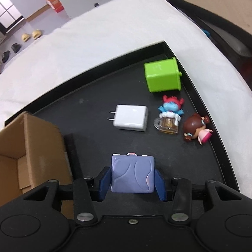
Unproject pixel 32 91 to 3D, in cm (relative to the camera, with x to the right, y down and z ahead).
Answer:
(-26.5, -9.8, 39.1)

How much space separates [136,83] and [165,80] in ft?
0.234

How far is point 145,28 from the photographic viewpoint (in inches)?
13.47

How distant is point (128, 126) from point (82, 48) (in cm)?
27.5

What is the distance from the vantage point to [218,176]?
0.659ft

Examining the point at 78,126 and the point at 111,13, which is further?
the point at 111,13

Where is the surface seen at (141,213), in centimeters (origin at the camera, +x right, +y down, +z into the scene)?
(2.2, 12.9, 21.3)

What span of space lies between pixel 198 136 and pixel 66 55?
387 millimetres

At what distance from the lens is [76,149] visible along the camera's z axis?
0.916 ft

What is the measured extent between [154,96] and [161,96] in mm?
12

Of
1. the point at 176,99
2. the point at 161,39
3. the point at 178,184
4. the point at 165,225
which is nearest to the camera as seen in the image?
the point at 165,225

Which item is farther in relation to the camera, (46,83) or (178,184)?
(46,83)

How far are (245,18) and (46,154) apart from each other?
0.613 m

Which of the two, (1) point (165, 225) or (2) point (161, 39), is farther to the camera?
(2) point (161, 39)

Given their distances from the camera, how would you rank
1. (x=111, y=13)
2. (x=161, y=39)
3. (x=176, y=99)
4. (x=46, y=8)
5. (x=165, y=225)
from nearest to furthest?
(x=165, y=225), (x=176, y=99), (x=161, y=39), (x=111, y=13), (x=46, y=8)

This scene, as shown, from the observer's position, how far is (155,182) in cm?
12.0

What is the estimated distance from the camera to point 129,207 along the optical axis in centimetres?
22.0

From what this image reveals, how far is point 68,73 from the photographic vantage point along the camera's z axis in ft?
1.199

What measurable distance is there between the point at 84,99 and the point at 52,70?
17.7 cm

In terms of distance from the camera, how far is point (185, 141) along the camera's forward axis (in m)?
0.231

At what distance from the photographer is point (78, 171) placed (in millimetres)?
264

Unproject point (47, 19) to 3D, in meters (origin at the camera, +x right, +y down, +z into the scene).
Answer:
(-1.056, -1.424, 1.606)

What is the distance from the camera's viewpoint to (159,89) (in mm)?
243
